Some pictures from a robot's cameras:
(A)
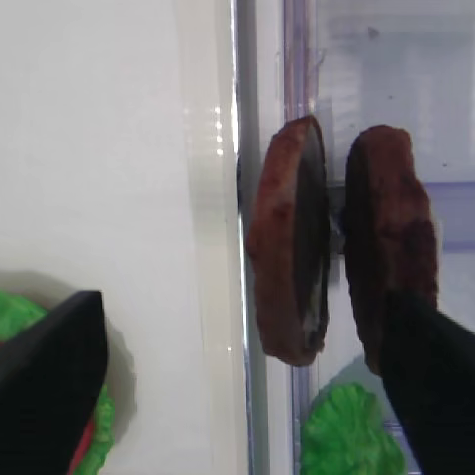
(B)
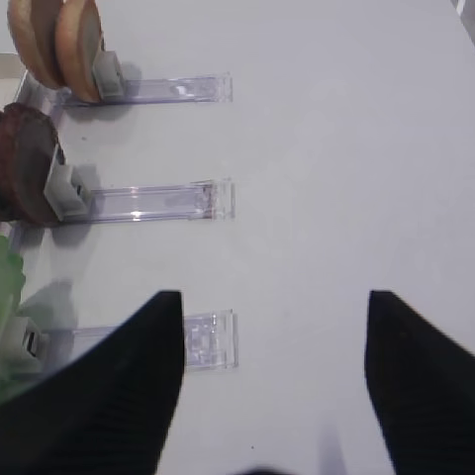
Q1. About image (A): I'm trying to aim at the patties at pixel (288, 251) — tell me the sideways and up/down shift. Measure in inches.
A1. right: 0.5 in, up: 0.4 in

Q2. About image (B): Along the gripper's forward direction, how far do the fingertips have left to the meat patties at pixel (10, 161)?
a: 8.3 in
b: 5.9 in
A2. a: 8.3 in

